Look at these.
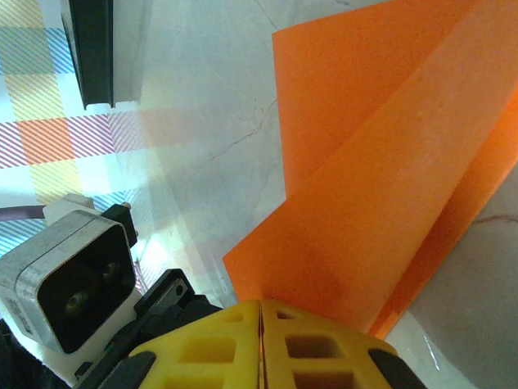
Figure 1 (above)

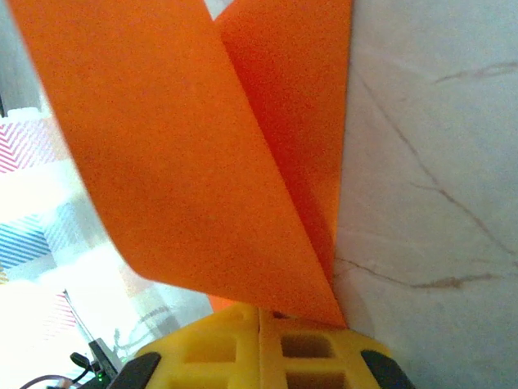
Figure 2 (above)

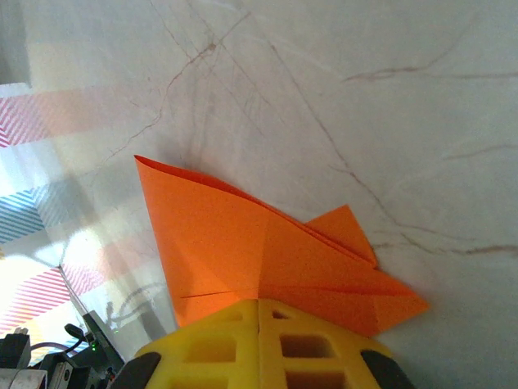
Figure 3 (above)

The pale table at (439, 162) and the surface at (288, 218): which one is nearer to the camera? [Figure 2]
The pale table at (439, 162).
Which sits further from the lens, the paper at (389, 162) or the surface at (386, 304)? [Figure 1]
The surface at (386, 304).
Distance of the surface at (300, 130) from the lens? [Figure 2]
~6.2 centimetres.
